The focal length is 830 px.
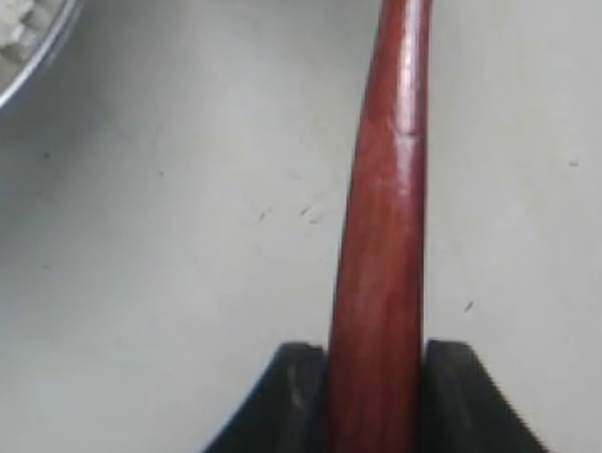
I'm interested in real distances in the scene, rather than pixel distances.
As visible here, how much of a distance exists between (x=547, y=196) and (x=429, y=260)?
2.14 inches

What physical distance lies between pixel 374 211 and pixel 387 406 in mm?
25

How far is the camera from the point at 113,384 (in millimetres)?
242

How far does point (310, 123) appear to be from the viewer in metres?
0.24

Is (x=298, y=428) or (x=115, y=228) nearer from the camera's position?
(x=298, y=428)

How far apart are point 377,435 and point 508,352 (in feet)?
0.72

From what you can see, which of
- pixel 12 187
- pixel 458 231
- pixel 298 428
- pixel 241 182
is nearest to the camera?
pixel 298 428

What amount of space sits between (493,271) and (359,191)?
195mm

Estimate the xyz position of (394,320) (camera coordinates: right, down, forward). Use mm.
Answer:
(12, 12, 108)

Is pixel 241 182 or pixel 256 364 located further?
pixel 256 364

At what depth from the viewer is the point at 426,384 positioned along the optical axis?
10.5 cm

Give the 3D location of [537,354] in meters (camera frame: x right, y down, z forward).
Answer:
(0.092, 0.050, 0.321)

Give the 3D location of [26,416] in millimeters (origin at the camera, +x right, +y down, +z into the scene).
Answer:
(-72, 50, 233)

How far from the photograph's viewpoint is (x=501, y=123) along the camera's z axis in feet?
0.91

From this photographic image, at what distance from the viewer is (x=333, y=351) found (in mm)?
110

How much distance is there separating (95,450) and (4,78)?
130 millimetres

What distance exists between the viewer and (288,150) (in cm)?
24.4

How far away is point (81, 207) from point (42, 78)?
3.5cm

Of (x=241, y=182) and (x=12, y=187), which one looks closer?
(x=12, y=187)

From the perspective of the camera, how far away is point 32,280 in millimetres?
222

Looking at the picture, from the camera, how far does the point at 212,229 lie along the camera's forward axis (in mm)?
241

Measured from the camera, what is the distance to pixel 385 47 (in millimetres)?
115

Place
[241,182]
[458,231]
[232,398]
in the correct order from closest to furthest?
1. [241,182]
2. [232,398]
3. [458,231]
